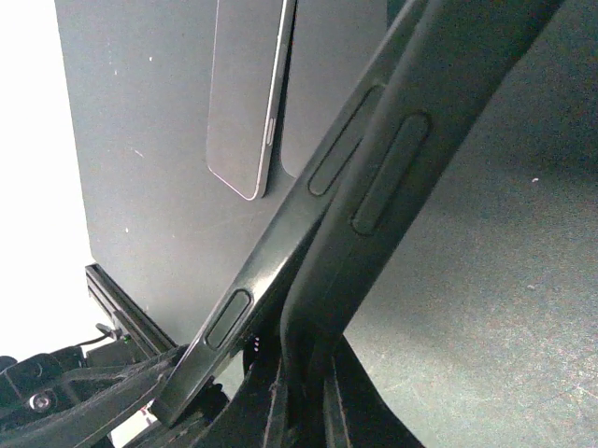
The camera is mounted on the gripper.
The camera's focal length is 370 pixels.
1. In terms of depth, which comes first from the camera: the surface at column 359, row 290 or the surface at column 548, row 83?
It looks like the surface at column 359, row 290 is nearer.
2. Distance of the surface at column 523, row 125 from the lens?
The surface at column 523, row 125 sits about 126 millimetres away.
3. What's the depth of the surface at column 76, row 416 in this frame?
92 millimetres from the camera.
